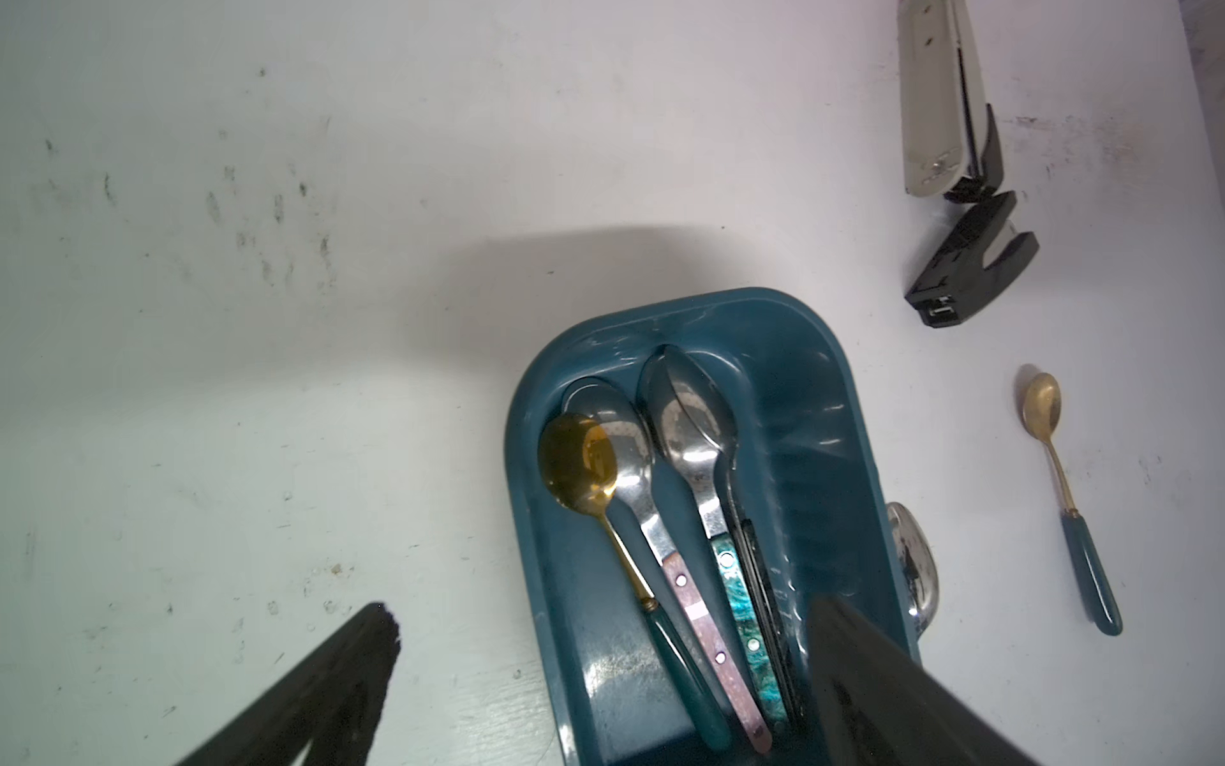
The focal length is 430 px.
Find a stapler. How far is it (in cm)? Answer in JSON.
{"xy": [950, 136], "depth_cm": 29.5}
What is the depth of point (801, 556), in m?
0.25
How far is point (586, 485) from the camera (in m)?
0.21
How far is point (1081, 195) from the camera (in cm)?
37.8
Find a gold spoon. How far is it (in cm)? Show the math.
Location: (1044, 403)
Opposite edges: (1034, 377), (1102, 631)
Apparent size = sqrt((1102 - 1034)**2 + (631 - 377)**2) = 263 px
Actual size ~ 18.6 cm
Depth = focal length * actual size / apparent size = 430 * 18.6 / 263 = 30.4 cm
